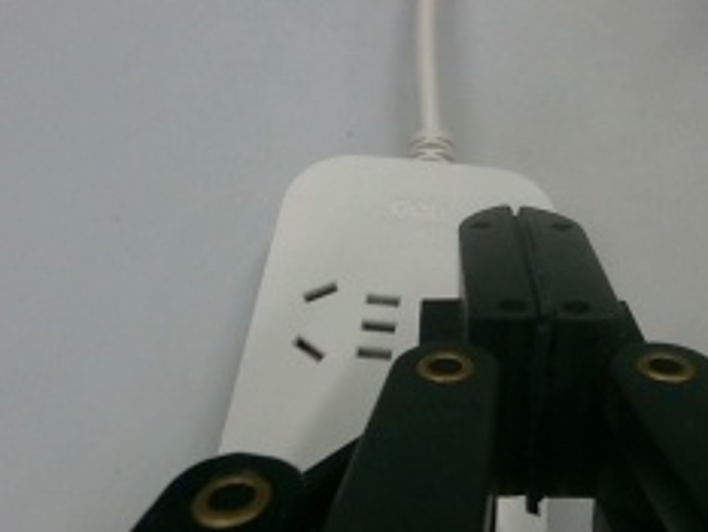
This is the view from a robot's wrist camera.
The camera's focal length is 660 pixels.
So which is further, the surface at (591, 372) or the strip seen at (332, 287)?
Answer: The strip seen at (332, 287).
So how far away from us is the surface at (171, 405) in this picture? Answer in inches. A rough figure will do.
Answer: 7 in.
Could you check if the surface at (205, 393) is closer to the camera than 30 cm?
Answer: Yep.
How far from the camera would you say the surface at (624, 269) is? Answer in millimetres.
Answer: 182 mm.
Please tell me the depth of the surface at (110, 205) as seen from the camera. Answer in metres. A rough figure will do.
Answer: 0.22 m.
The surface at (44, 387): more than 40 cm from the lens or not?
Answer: Nope.
